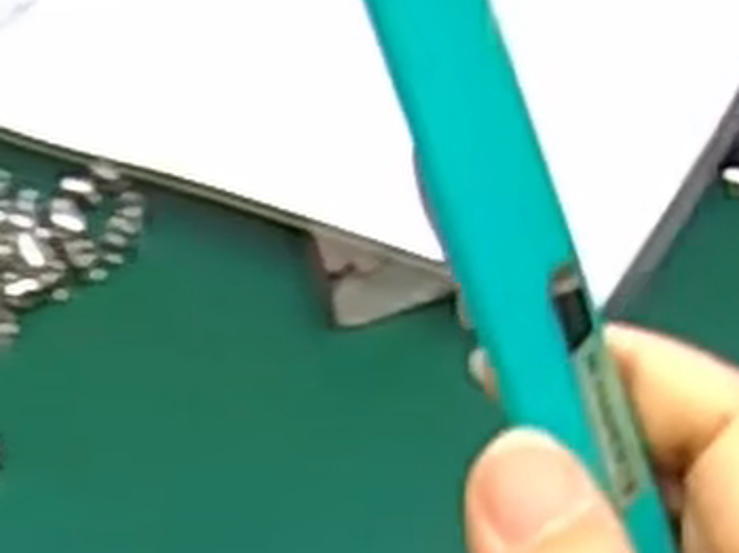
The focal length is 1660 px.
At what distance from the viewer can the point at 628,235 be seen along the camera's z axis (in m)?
0.499

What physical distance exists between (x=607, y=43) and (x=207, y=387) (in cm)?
19.4

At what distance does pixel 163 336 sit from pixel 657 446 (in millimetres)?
295

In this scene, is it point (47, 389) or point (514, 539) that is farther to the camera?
point (47, 389)

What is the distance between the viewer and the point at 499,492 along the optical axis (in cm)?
21.6

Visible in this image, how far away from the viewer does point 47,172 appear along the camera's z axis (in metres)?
0.572

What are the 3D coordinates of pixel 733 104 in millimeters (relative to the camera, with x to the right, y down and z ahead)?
(120, -56, 537)

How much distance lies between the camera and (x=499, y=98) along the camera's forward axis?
0.218 m

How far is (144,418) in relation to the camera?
0.491m

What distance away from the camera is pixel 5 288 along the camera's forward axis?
1.727 ft

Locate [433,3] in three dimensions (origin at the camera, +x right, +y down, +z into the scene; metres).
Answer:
(0.008, -0.035, 0.208)

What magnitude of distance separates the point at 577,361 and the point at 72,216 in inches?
13.65

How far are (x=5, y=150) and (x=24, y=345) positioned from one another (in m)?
0.099

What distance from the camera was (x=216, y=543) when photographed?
0.453m

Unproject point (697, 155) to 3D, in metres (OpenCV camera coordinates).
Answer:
(0.104, -0.038, 0.521)

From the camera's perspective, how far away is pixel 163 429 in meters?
0.488

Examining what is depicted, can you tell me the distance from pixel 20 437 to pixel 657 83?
23.8 cm

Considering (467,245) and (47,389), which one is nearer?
(467,245)

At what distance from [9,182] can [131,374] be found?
0.101 m

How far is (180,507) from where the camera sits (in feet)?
1.521
